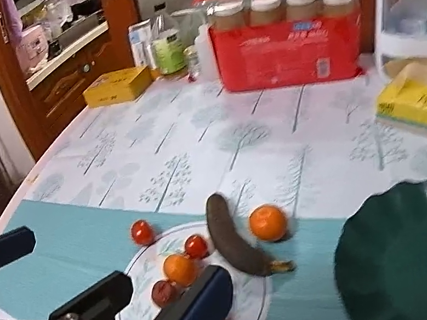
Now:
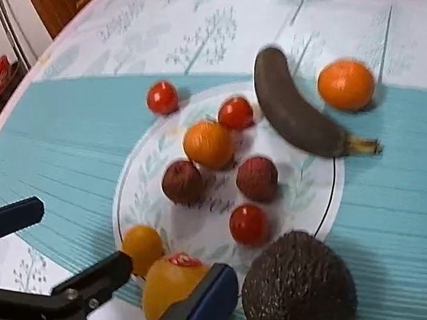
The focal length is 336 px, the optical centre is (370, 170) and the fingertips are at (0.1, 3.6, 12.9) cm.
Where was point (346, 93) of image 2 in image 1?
[267, 231]
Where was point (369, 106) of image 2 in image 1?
[285, 236]
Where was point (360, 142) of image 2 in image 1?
[279, 264]
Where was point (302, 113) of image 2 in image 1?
[240, 247]
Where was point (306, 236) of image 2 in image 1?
out of view
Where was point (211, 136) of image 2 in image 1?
[181, 264]
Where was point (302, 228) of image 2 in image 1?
out of view
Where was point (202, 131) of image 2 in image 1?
[175, 261]
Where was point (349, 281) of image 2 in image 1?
out of view
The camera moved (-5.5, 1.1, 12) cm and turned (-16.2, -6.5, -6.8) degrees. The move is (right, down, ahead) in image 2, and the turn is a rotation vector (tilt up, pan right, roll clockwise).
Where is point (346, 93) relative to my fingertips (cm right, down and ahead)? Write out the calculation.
In image 1: (267, 231)
Lens distortion: too large to triangulate
Depth by eye ≈ 25.3 cm
Right of the camera ≈ -1.8 cm
Down from the camera ≈ -6.0 cm
Offset = (right, down, depth) − fingertips = (-1.8, -6.0, 25.3) − (0.1, 3.6, 12.9) = (-1.9, -9.6, 12.4) cm
Is that point where the fingertips would close? no
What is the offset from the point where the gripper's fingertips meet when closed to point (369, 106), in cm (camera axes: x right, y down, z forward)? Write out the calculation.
In image 1: (285, 236)
Lens distortion: too large to triangulate
Depth by eye ≈ 28.1 cm
Right of the camera = (x − centre x) × depth / focal length = (369 − 370) × 28.1 / 336 = -0.1 cm
Down from the camera = (y − centre y) × depth / focal length = (106 − 170) × 28.1 / 336 = -5.4 cm
Offset = (right, down, depth) − fingertips = (-0.1, -5.4, 28.1) − (0.1, 3.6, 12.9) = (-0.2, -9.0, 15.2) cm
Is that point where the fingertips would close? no
